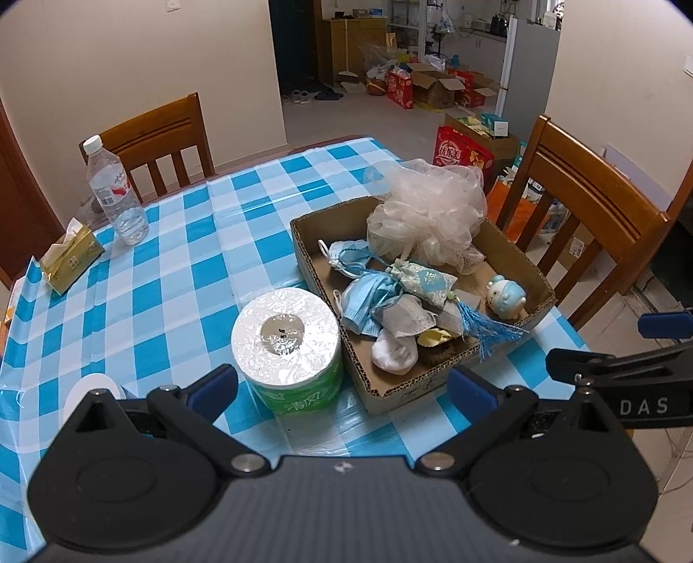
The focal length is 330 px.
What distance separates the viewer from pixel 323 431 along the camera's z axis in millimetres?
312

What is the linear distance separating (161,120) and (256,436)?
0.864m

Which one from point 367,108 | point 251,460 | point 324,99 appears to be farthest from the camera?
point 324,99

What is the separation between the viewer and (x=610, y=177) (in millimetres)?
450

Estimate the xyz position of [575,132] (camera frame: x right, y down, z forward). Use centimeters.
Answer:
(118.6, -80.8, 118.0)

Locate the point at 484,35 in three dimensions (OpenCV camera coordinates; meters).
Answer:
(1.852, -3.338, 2.929)

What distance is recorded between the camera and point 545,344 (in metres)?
0.359

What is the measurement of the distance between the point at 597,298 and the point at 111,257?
0.958 meters

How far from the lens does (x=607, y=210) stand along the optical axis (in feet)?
1.552

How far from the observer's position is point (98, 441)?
0.172ft

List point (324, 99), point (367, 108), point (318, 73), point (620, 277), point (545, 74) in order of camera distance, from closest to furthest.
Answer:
point (620, 277)
point (545, 74)
point (367, 108)
point (324, 99)
point (318, 73)

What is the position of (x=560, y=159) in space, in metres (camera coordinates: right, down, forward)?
(0.480, -0.291, 0.552)

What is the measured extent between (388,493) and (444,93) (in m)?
3.343

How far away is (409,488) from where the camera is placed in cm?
5.1

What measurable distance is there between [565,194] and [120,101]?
214.1 centimetres

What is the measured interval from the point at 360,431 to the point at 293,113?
9.900ft

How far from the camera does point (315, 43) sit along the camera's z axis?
117.39 inches

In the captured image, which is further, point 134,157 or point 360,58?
point 360,58

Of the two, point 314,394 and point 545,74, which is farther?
point 545,74

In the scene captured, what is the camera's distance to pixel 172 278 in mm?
450

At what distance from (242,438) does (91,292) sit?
1.278 feet

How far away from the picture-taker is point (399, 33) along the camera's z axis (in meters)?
2.964

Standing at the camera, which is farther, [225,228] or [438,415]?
[225,228]
